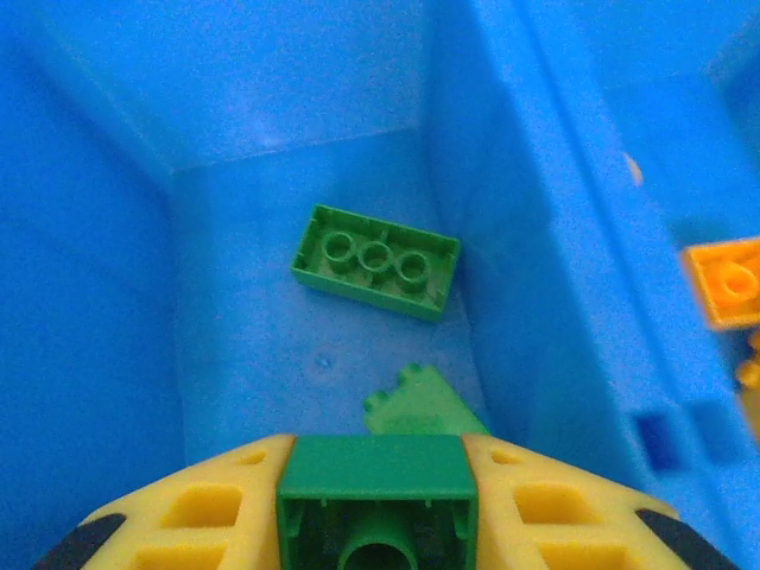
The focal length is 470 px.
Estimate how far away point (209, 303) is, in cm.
20.7
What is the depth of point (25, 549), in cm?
10.4
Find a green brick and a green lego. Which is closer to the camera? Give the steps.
Green brick: at (423, 406), depth ≈ 15.7 cm
Green lego: at (388, 266), depth ≈ 18.6 cm
Depths: 15.7 < 18.6
Answer: green brick
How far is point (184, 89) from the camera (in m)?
0.18
